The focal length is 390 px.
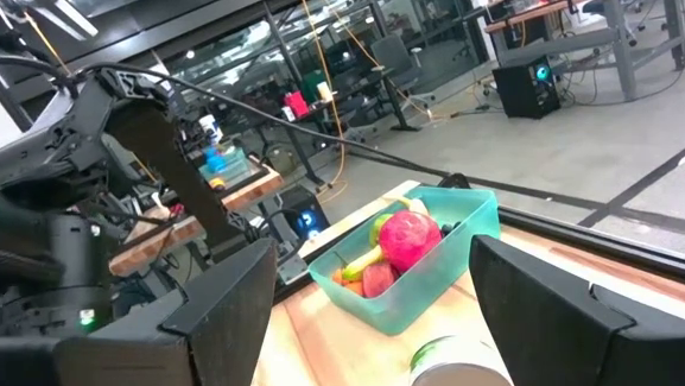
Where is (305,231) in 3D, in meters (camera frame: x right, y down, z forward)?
(-0.225, 0.232, 2.376)

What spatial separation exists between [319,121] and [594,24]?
2.862 meters

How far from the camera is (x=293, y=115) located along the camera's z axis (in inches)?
168.48

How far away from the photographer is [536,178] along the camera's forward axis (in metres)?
2.424

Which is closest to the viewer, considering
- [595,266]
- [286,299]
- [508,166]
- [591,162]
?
[595,266]

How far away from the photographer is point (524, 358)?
81mm

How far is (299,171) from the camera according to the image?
15.744ft

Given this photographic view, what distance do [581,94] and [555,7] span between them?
766mm

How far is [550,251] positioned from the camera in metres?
0.486

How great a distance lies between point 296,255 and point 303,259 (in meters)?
0.027

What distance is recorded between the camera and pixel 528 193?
2315mm

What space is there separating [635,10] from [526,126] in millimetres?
1479

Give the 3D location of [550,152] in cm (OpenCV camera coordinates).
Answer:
(143.8, -28.0, 264.8)

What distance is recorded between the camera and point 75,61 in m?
4.306

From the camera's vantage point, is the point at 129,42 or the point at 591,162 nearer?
the point at 591,162

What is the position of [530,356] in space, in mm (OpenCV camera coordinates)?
(39, 34, 79)

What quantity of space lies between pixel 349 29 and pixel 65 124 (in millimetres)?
4805

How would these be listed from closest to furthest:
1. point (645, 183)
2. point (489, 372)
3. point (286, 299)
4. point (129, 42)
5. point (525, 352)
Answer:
1. point (525, 352)
2. point (489, 372)
3. point (286, 299)
4. point (645, 183)
5. point (129, 42)

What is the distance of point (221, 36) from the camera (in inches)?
178.99

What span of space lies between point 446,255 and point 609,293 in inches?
17.34

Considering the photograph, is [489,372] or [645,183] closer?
[489,372]

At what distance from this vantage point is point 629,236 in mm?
1629

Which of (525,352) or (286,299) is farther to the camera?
(286,299)
